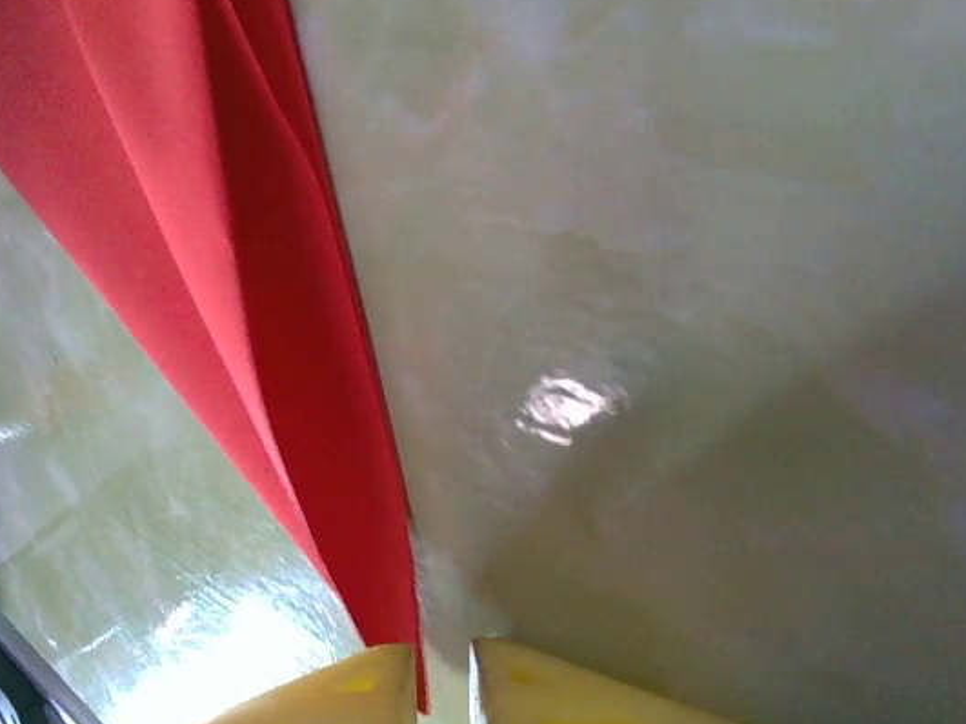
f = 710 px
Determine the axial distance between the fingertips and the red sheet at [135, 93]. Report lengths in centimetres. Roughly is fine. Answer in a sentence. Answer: Counting only the direction the gripper points, the red sheet at [135, 93] is ahead of the jaw tips by 3cm.
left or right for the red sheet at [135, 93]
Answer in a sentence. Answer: The lateral correction needed for the red sheet at [135, 93] is to the left.
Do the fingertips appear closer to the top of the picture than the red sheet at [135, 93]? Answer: No.
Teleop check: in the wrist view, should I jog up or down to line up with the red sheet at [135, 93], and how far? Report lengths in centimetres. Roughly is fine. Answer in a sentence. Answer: The up/down offset of the red sheet at [135, 93] from the tool axis, in the end effector's frame, is 7cm up.
